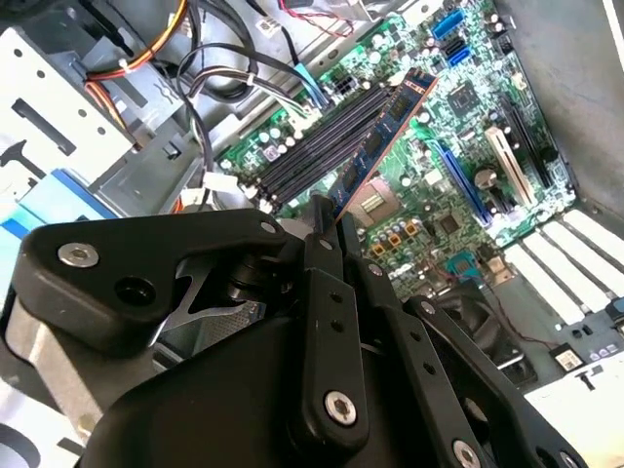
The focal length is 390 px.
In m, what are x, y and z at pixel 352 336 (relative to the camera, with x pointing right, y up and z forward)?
(0.009, -0.022, 0.081)

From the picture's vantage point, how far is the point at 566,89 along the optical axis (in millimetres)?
271

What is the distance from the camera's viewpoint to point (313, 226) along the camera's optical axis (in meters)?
0.138

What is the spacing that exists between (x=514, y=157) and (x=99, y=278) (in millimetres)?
342

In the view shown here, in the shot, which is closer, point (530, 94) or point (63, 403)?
point (63, 403)

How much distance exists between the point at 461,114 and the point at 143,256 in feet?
1.015

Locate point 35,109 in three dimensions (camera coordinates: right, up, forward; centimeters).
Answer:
(-12.2, 5.5, 16.9)

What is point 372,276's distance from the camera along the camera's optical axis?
12.0 centimetres

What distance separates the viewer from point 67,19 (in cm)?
23.6

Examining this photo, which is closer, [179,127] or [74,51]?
[74,51]

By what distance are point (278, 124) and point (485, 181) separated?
19.2cm

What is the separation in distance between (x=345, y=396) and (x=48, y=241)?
6.0cm

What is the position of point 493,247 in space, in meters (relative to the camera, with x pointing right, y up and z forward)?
(0.183, -0.014, 0.384)

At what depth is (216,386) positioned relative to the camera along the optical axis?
6.4 centimetres

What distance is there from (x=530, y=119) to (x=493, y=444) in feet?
1.046

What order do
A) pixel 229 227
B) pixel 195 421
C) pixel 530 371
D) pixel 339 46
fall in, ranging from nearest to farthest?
pixel 195 421 → pixel 229 227 → pixel 530 371 → pixel 339 46

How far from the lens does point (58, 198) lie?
180mm

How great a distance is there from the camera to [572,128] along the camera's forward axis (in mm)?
298

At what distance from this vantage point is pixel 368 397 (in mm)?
76

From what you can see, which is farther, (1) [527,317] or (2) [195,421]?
(1) [527,317]

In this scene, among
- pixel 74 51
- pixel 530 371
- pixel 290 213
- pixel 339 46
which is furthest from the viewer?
pixel 290 213

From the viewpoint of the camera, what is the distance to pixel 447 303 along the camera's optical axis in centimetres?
34.9

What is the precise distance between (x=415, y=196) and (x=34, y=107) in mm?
291
